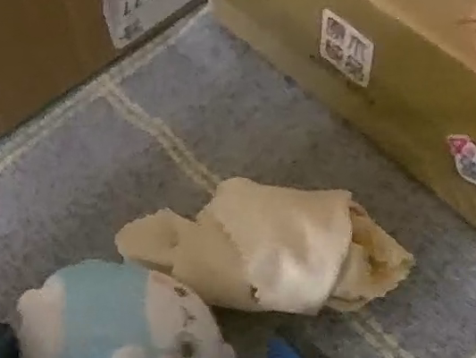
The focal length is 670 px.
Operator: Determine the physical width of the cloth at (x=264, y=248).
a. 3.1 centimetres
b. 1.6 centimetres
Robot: a.
